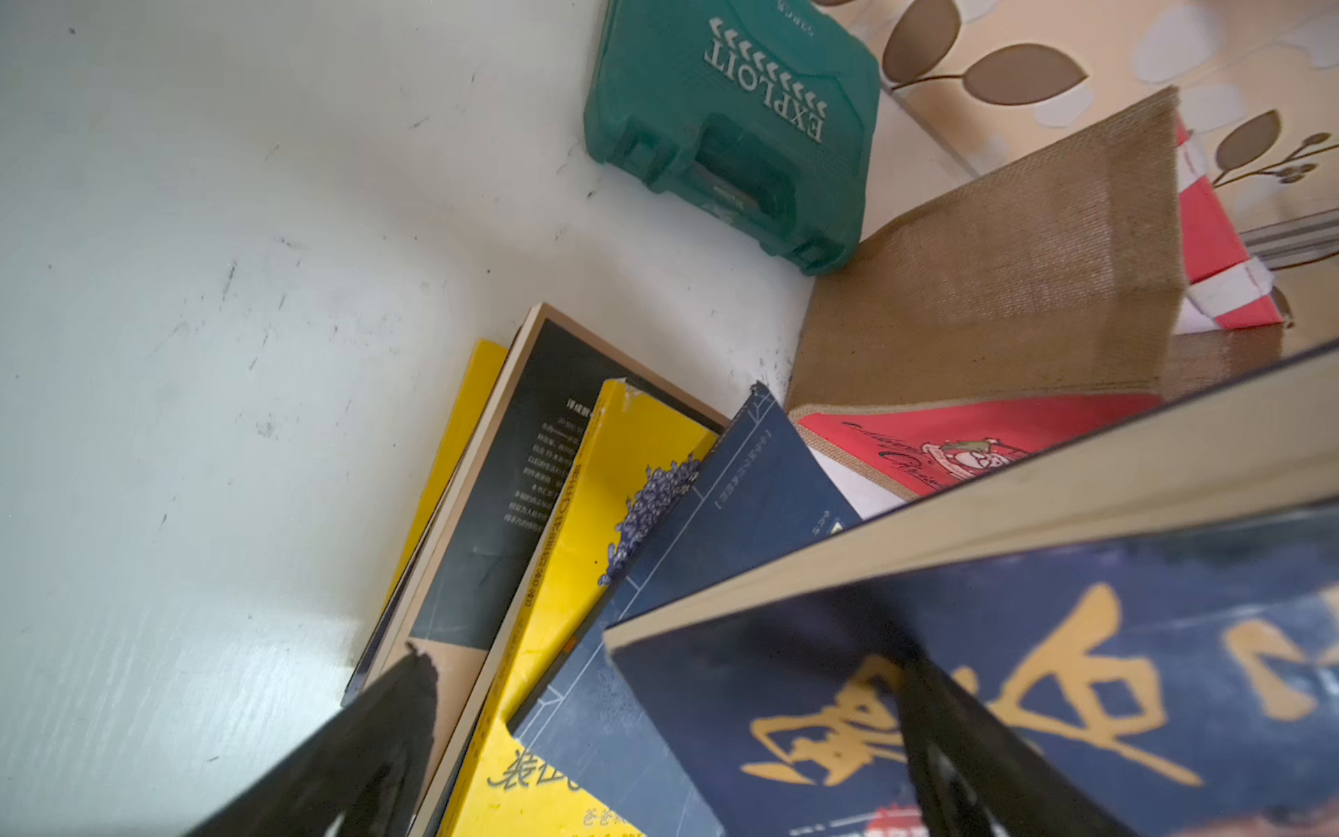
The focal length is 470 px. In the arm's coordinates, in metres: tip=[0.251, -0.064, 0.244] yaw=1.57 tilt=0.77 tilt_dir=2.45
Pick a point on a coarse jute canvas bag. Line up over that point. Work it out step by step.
Coarse jute canvas bag: pixel (1013, 252)
Spot straight below the gripper: (613, 640)
Gap right in the picture ~ 0.318 m
Gap up in the picture ~ 0.177 m
Picture right, in the arm's axes = (cos(yaw), sin(yaw)) = (cos(1.57), sin(1.57)) = (0.001, 1.000)
Picture up, in the arm's axes = (-sin(yaw), cos(yaw)) = (-1.000, 0.001)
Move = gap right * picture right + gap up * picture up = 0.318 * (0.001, 1.000) + 0.177 * (-1.000, 0.001) = (-0.177, 0.318) m
New position = tip + move = (0.251, -0.064) + (-0.177, 0.318) = (0.074, 0.254) m
Distance to move = sqrt((-0.177)**2 + 0.318**2) = 0.364 m
Lined up to begin with (within 0.02 m)? 0.364 >= 0.02, so no
